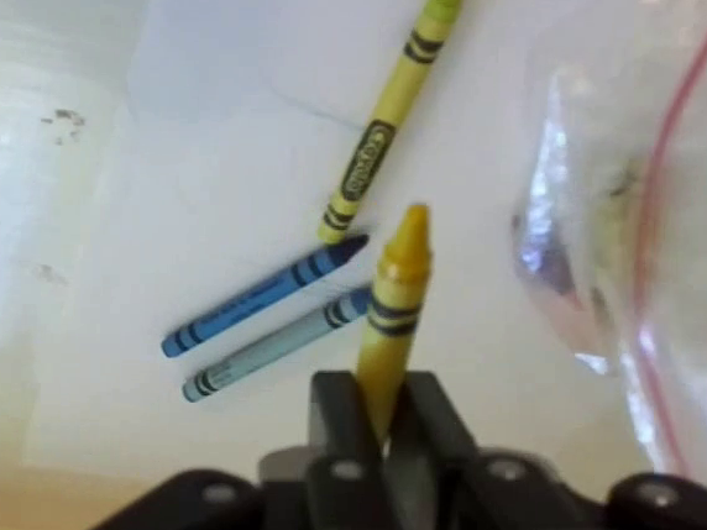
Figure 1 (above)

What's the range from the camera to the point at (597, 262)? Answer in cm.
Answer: 30.3 centimeters
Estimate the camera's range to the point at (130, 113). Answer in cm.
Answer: 24.2 centimeters
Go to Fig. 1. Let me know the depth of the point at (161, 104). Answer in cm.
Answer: 24.2 centimeters
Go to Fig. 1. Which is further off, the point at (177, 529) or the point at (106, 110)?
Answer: the point at (106, 110)
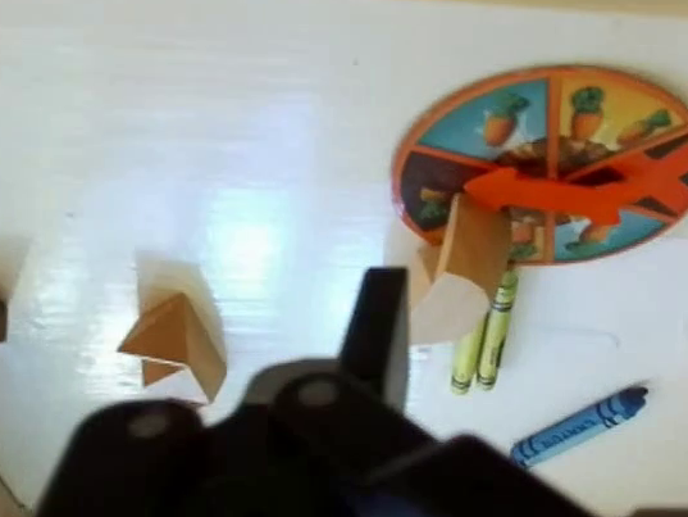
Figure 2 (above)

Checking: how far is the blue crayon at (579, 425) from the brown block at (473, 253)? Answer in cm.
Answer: 17.8 centimeters
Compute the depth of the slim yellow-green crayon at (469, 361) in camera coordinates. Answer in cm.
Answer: 36.6 centimeters
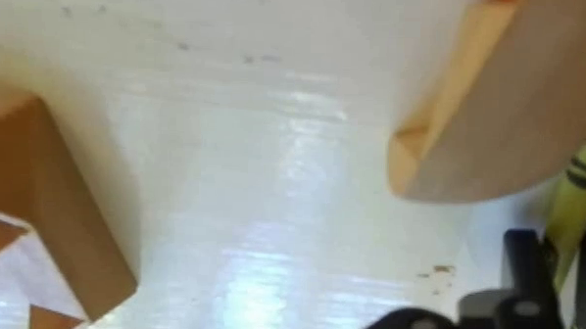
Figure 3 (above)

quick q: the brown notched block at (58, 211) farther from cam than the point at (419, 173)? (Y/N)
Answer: Y
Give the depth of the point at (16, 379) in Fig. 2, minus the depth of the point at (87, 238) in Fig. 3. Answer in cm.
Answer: 22.8 centimeters
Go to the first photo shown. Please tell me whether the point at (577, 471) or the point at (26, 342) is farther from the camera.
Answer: the point at (577, 471)
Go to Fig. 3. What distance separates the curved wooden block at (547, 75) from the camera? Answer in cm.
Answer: 10.2 centimeters
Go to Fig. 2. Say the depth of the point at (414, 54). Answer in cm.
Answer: 23.9 centimeters
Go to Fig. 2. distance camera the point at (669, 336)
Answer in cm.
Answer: 36.6 centimeters
